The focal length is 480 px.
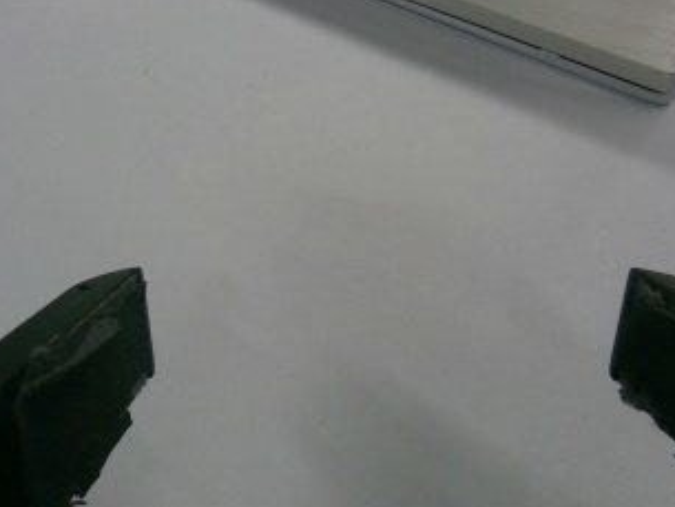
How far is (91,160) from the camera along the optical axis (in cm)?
20.1

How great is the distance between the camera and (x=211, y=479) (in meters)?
0.129

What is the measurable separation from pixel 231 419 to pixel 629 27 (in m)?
0.252

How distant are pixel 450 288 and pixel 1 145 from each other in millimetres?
197

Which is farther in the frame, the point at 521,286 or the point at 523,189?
the point at 523,189

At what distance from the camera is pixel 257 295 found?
0.163m

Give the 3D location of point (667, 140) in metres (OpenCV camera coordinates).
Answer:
(0.143, -0.049, 0.208)

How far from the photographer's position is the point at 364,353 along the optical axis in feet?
0.494

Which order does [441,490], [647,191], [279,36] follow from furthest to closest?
[279,36] → [647,191] → [441,490]

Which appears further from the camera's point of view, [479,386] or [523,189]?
[523,189]

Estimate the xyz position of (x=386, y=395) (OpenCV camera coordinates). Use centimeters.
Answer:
(1.4, 4.2, 14.2)

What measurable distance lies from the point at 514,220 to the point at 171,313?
128mm

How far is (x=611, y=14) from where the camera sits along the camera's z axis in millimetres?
240

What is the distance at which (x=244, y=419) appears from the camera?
13.8 cm

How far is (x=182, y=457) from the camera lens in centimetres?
13.2

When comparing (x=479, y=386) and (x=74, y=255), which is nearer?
(x=479, y=386)

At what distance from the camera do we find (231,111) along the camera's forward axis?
0.220 metres

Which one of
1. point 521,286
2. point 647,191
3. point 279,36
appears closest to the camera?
point 521,286

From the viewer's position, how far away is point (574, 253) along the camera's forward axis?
0.172m

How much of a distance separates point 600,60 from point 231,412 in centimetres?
22.2

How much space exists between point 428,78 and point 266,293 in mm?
140

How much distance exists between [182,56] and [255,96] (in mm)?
53

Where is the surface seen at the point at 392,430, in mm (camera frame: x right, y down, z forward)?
(16, 50, 136)
